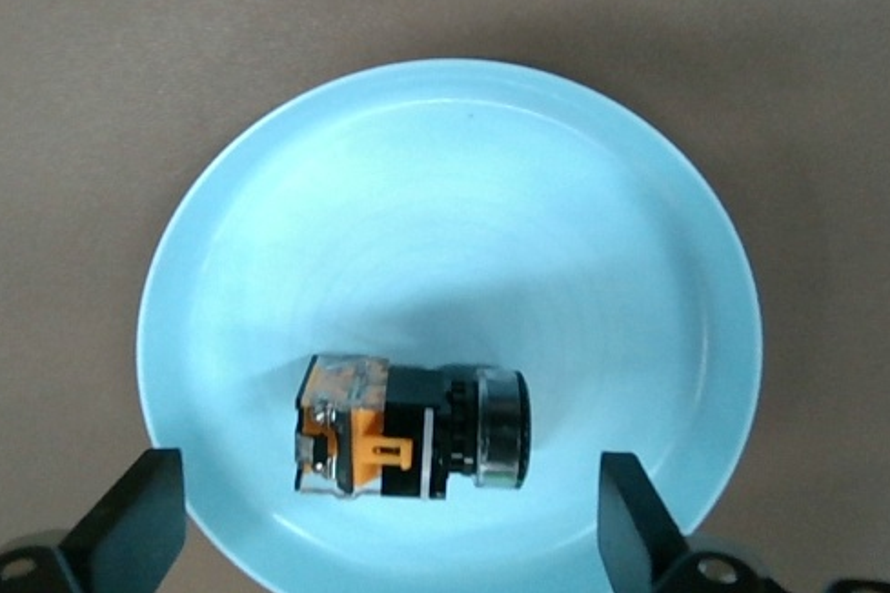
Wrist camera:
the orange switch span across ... 3.6 centimeters
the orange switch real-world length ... 6.5 centimeters
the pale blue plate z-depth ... 21.5 centimeters
